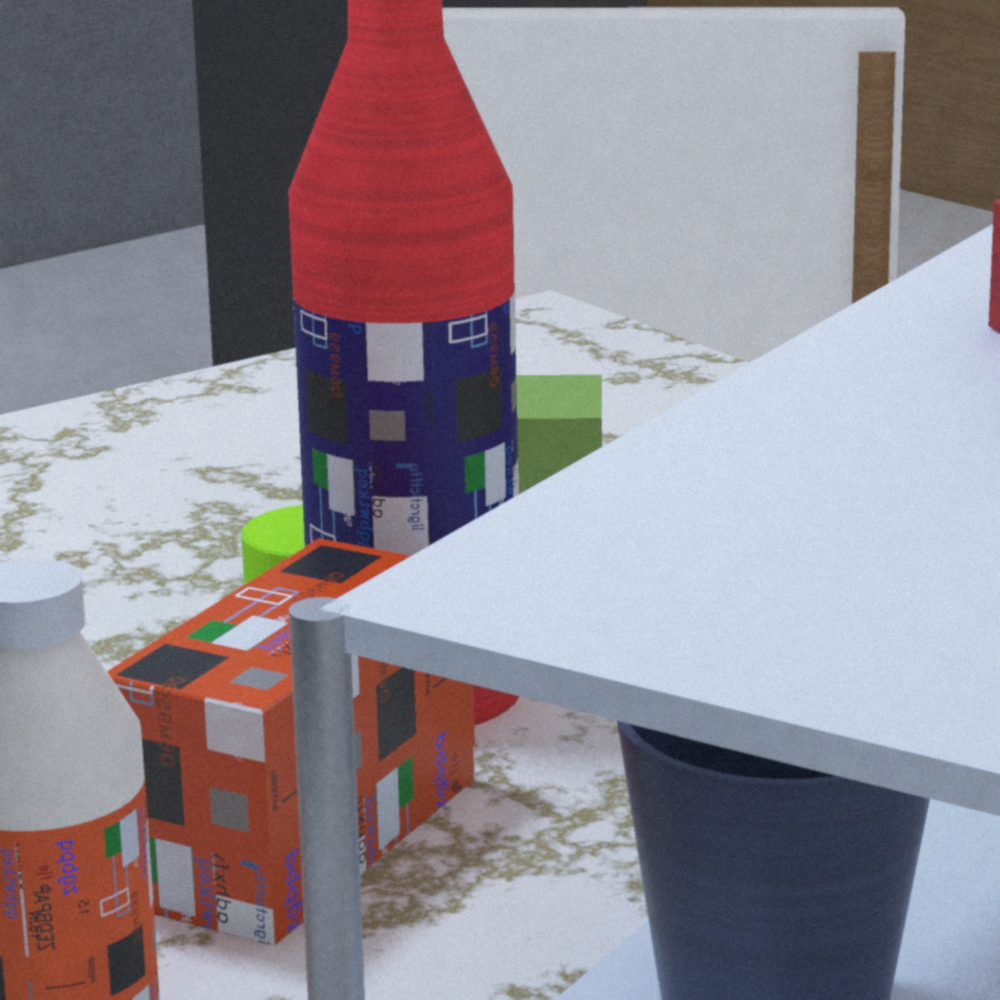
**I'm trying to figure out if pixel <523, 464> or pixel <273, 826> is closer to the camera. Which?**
Closer: pixel <273, 826>

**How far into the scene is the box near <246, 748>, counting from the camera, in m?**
It's 0.830 m away.

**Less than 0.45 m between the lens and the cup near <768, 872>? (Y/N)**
N.

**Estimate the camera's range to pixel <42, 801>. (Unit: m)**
Approximately 0.733 m.

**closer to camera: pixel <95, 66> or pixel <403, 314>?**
Pixel <403, 314> is nearer.

